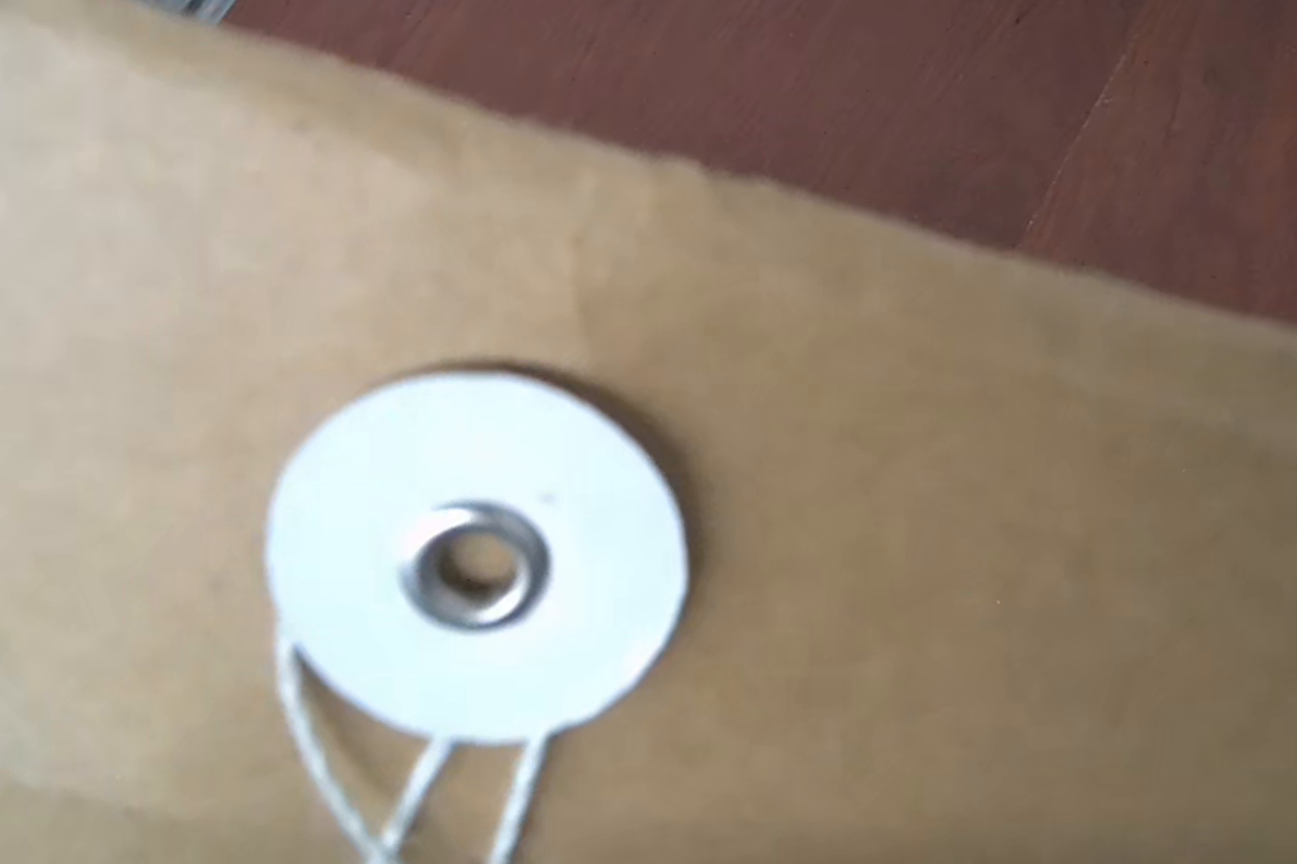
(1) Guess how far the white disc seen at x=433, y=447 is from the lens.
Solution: 2.3 inches from the camera.
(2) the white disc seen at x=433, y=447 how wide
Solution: Probably around 1.0 inches.
